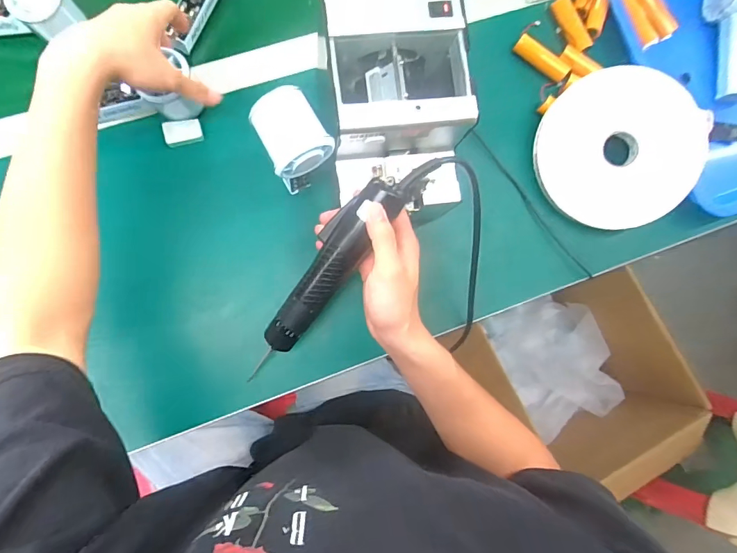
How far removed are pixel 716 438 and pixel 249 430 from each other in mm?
1137

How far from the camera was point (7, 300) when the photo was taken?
0.300 metres

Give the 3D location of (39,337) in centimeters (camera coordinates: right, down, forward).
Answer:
(-24.0, 4.4, 30.1)

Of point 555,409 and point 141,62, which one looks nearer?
point 141,62

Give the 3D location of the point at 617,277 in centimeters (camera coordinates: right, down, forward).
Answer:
(57.0, 0.2, 102.1)

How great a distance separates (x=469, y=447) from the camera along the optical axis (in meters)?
0.431

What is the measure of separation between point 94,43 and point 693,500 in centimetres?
136.1

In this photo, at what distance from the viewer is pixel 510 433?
1.410ft

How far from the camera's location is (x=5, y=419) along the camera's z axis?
25.1 cm

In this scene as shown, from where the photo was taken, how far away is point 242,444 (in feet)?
1.965

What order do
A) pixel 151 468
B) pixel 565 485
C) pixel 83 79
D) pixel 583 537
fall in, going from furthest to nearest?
pixel 151 468
pixel 565 485
pixel 83 79
pixel 583 537

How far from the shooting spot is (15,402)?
257 mm

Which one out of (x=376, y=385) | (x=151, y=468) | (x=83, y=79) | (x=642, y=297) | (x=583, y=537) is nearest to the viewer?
(x=583, y=537)

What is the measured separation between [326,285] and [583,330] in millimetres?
950

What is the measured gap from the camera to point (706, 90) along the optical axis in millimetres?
581

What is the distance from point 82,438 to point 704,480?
4.923 ft

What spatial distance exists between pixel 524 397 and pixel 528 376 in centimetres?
5.8

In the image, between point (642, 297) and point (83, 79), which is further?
point (642, 297)

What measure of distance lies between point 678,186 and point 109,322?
2.251 feet

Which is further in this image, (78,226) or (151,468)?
(151,468)

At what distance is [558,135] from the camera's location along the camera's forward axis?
0.516 meters

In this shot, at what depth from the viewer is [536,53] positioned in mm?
536

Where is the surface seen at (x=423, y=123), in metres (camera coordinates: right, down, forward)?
(0.046, -0.130, 0.368)
